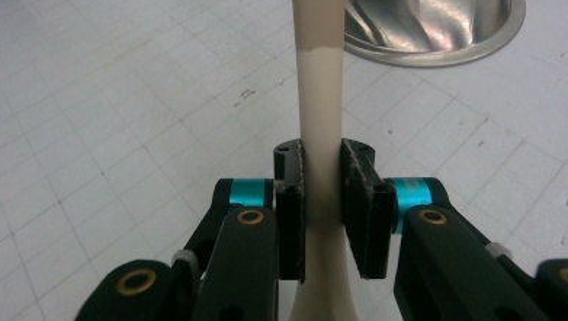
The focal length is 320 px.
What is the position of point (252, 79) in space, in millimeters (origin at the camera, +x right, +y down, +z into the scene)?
(-19, -49, 191)

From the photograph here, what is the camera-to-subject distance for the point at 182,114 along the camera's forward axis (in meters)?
0.181

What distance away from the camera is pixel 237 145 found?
16.6cm

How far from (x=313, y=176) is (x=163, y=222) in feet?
0.280

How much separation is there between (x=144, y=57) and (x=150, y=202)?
4.30 inches

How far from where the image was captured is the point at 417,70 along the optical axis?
0.599 feet

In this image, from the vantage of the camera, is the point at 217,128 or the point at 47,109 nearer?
the point at 217,128

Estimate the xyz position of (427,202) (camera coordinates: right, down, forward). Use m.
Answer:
(0.035, 0.010, 0.075)

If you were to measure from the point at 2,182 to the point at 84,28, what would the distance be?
12.8cm

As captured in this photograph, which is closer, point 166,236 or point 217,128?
point 166,236

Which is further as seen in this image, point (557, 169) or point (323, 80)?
point (557, 169)

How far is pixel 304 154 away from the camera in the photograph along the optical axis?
99 millimetres

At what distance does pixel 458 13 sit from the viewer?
0.197 meters

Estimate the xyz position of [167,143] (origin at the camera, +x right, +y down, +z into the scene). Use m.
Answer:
(-0.063, -0.009, 0.171)

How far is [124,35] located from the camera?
225mm

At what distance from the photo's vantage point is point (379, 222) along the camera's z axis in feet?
0.243

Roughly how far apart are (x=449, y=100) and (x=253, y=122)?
0.107 meters

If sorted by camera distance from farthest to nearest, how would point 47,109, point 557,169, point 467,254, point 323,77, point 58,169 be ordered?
1. point 47,109
2. point 58,169
3. point 557,169
4. point 323,77
5. point 467,254

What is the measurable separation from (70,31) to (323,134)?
0.236 meters

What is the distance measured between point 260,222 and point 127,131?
5.62 inches

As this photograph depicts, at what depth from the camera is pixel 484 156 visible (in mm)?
150

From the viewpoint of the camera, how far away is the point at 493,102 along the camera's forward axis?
6.55 inches

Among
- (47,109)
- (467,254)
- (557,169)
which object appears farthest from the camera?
(47,109)
